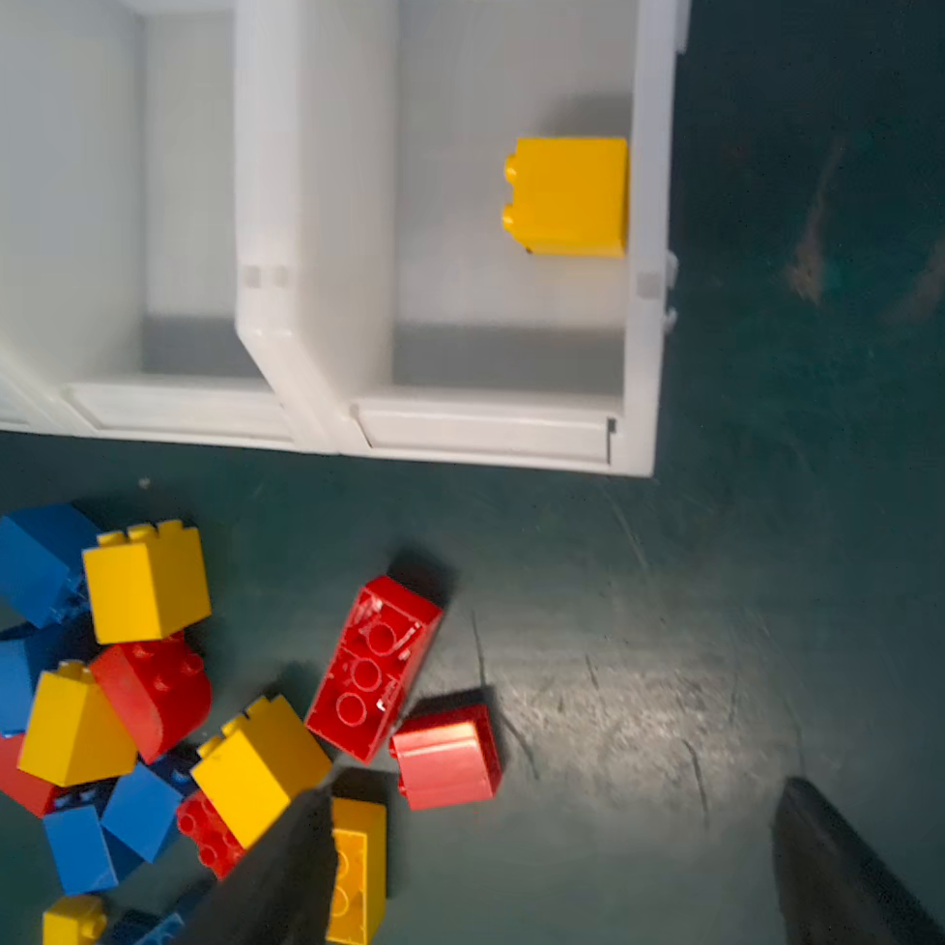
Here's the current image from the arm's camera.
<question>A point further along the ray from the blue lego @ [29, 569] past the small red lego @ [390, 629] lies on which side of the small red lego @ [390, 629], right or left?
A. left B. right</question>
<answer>B</answer>
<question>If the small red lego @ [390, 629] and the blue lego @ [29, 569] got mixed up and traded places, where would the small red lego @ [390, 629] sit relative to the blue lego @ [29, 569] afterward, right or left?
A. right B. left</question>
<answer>B</answer>
